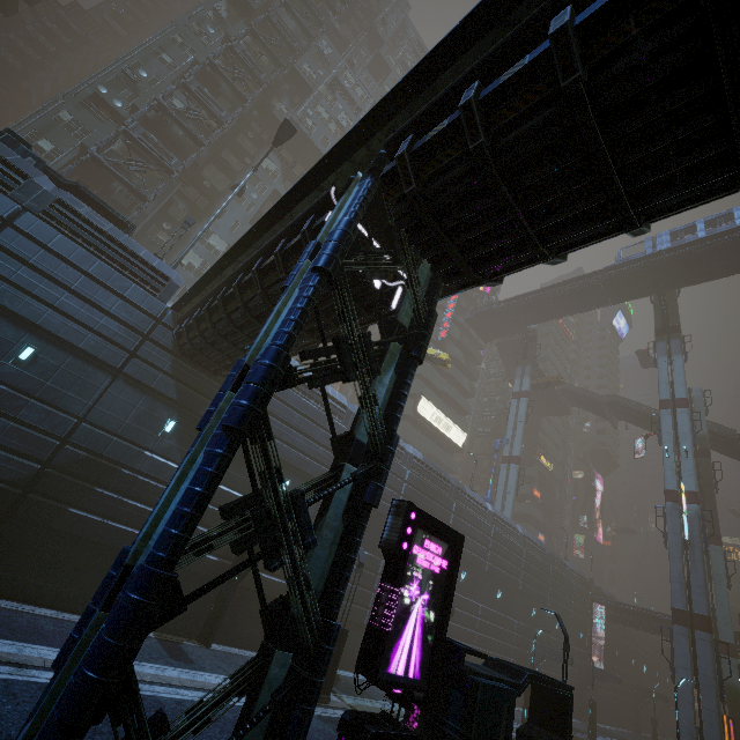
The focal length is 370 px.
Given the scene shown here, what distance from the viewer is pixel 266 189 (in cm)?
3916

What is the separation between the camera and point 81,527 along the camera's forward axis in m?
13.9

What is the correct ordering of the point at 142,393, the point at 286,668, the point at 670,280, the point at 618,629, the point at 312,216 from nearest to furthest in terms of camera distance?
the point at 286,668 → the point at 312,216 → the point at 142,393 → the point at 670,280 → the point at 618,629

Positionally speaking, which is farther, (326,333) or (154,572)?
(326,333)

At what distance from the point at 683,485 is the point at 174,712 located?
37.7 metres

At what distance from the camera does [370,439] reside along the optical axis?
21.7ft

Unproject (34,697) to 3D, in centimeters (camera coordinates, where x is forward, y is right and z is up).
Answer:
(798, -724, -707)

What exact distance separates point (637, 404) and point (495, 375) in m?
23.7

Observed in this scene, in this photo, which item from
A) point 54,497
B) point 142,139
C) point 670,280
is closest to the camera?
point 54,497

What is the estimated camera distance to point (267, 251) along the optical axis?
10.9 metres

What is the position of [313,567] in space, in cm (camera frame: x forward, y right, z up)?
(616, -93, -328)

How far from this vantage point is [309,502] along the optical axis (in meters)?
5.46

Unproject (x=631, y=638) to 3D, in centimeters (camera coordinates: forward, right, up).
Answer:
(5050, 3574, -3669)

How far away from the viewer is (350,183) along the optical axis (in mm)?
8414

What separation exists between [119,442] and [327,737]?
42.1 ft

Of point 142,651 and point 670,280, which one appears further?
point 670,280

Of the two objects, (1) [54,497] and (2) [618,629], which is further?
(2) [618,629]

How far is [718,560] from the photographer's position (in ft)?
114

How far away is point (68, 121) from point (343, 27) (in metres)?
42.8

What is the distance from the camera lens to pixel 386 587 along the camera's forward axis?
757 centimetres

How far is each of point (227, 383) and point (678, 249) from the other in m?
47.3

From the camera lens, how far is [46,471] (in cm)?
1350

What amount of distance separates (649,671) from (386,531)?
239ft
